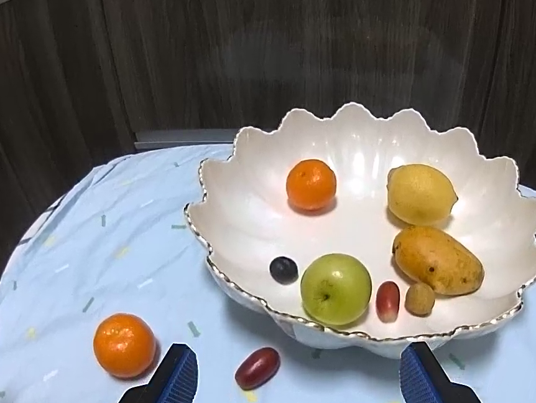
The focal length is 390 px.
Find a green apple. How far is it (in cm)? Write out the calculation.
Position in the image: (335, 286)
Edge pixels: (300, 290), (371, 290)
Span in the image = 371 - 300 = 71 px
Actual span ≈ 4.7 cm
Depth = focal length × actual span / span in the image = 390 × 4.7 / 71 = 25.8 cm
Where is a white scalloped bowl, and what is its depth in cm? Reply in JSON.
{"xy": [245, 222], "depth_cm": 33.0}
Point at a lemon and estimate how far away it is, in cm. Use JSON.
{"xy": [421, 194], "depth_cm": 30.7}
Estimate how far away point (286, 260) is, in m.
0.294
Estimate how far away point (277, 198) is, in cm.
36.3
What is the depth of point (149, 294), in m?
0.297
